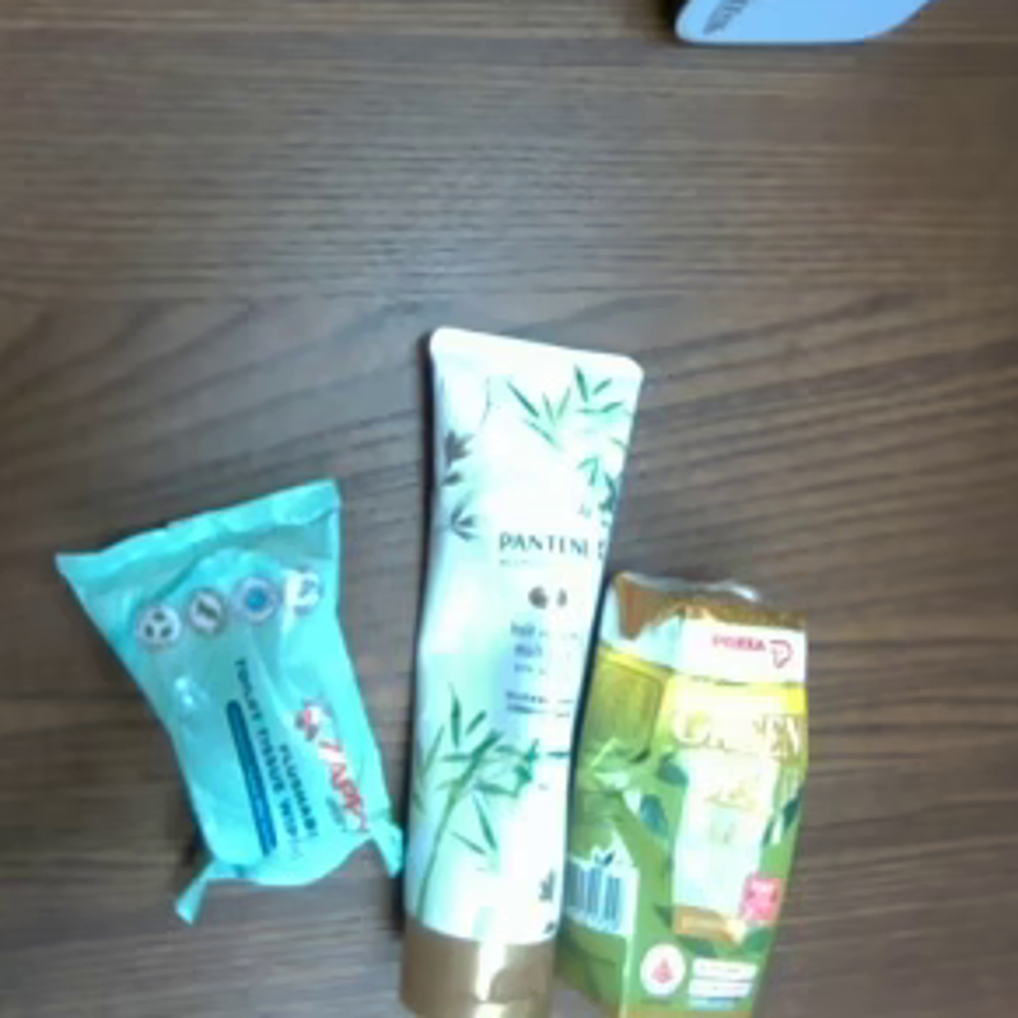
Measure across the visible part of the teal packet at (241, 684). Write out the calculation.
Actual size ≈ 11.4 cm
Endpoints: (195, 520), (297, 883)
Size in pixels = √((297 - 195)² + (883 - 520)²) = 377 px
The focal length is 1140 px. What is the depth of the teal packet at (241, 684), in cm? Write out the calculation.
Distance = focal length × actual size / size in pixels = 1140 × 11.4 / 377 = 34.5 cm
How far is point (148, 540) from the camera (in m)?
0.343
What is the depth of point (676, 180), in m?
0.409
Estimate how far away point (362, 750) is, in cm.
35.8
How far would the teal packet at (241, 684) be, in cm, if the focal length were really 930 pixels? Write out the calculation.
Distance = focal length × actual size / size in pixels = 930 × 11.4 / 377 = 28.1 cm
